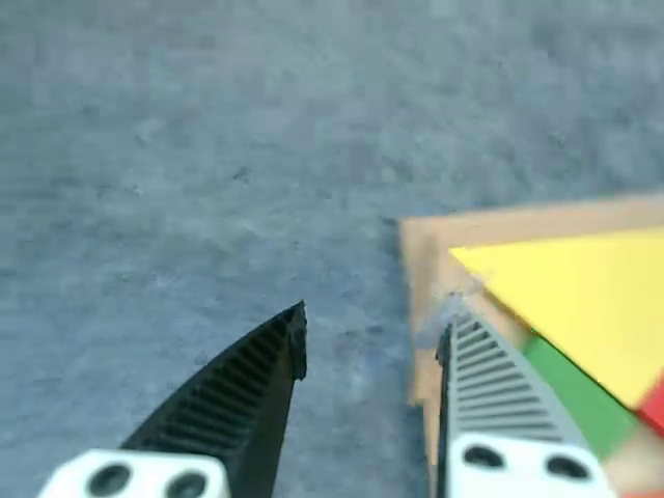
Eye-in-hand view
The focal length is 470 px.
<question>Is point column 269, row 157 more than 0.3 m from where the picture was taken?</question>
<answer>no</answer>
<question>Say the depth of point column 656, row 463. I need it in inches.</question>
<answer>Close to 5.4 in.</answer>
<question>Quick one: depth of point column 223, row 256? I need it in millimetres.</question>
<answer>152 mm.</answer>
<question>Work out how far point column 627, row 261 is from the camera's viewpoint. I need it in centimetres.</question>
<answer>13.5 cm.</answer>
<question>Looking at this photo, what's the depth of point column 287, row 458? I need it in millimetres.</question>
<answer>149 mm.</answer>
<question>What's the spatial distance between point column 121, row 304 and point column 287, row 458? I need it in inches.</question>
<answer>About 2.9 in.</answer>
